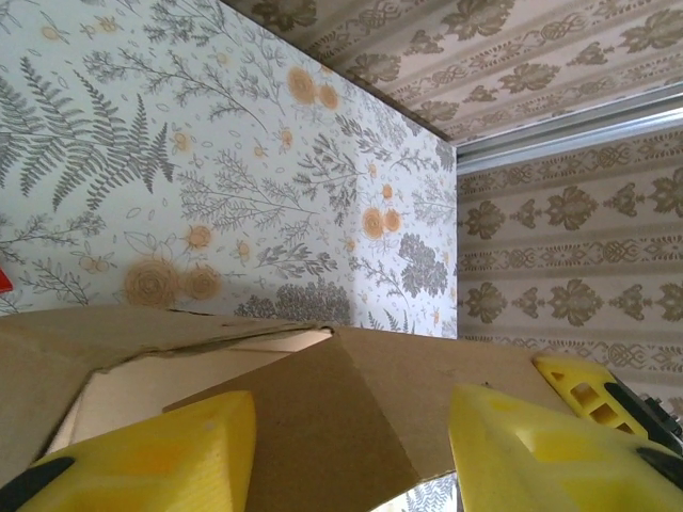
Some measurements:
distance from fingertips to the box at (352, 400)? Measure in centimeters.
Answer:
1.2 cm
